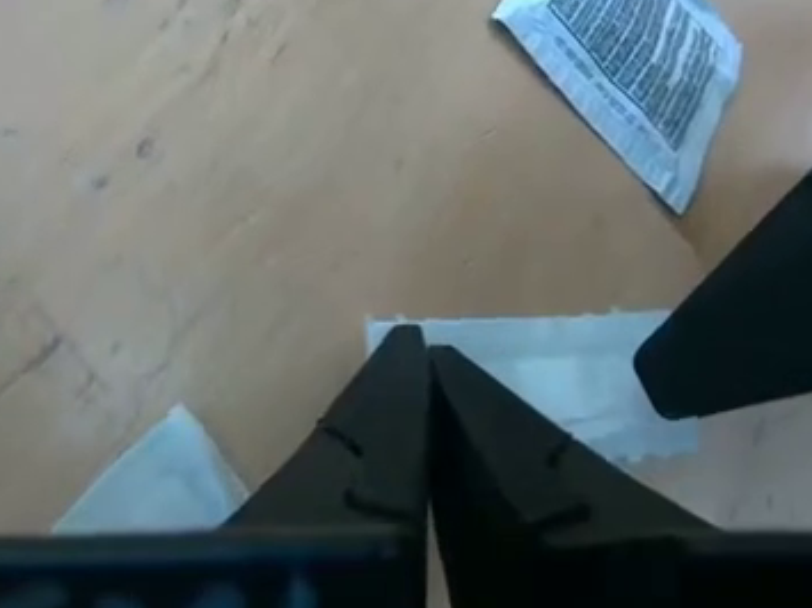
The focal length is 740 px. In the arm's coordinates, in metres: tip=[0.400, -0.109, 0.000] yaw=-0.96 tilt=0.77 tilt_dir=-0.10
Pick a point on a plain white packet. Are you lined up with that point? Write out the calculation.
Plain white packet: at (556, 371)
Going straight down, the gripper lands at: (411, 376)
Error right in the picture ~ 0.029 m
Error up in the picture ~ 0.002 m
Picture right, in the arm's axes = (cos(yaw), sin(yaw)) = (cos(-0.96), sin(-0.96)) = (0.574, -0.819)
Picture up, in the arm's axes = (-sin(yaw), cos(yaw)) = (0.819, 0.574)
Move = error right * picture right + error up * picture up = 0.029 * (0.574, -0.819) + 0.002 * (0.819, 0.574) = (0.018, -0.023) m
Target = tip + move = (0.400, -0.109) + (0.018, -0.023) = (0.418, -0.132) m
Distance to move = sqrt(0.018**2 + (-0.023)**2) = 0.029 m
Lined up (within 0.02 m)? 0.029 >= 0.02, so no
